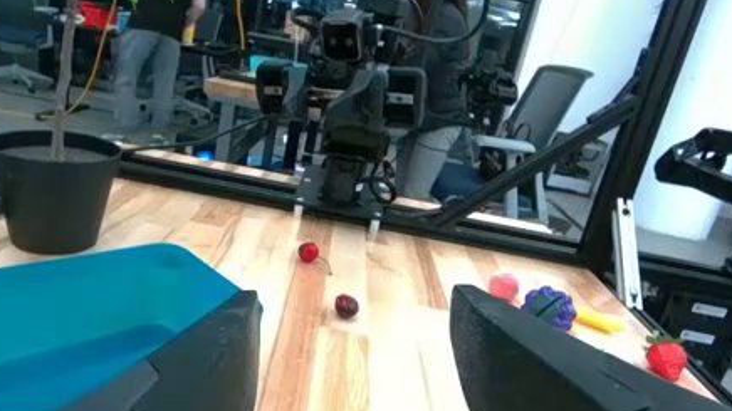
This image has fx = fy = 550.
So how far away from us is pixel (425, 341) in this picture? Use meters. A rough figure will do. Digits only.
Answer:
0.51
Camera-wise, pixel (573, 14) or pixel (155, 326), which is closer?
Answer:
pixel (155, 326)
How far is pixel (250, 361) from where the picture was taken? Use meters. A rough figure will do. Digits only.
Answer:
0.09
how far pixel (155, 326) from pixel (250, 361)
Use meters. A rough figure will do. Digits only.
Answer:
0.37
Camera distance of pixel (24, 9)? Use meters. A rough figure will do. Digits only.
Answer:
4.23
